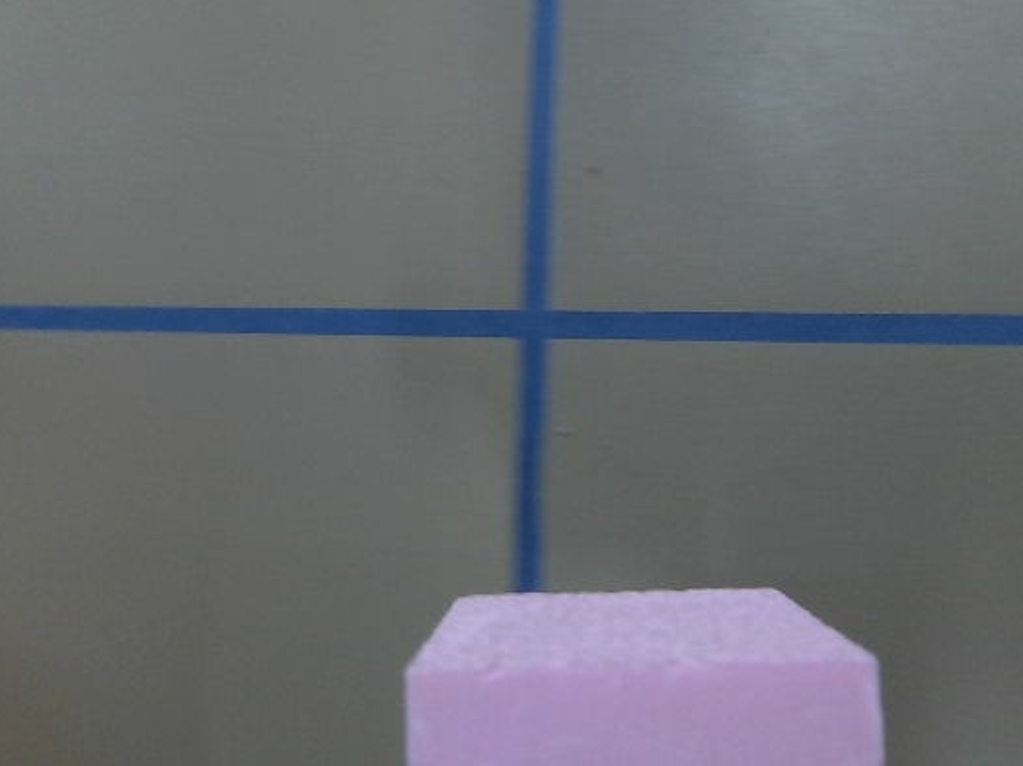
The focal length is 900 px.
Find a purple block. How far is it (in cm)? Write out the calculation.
Position in the image: (657, 677)
Edge pixels: (406, 678), (877, 678)
Apparent span = 877 − 406 = 471 px
Actual span ≈ 6.2 cm
Distance = focal length × actual span ÷ apparent span = 900 × 6.2 ÷ 471 = 11.8 cm
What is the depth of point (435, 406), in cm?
32.3
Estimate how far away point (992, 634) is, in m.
0.274
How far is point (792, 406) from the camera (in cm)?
29.8
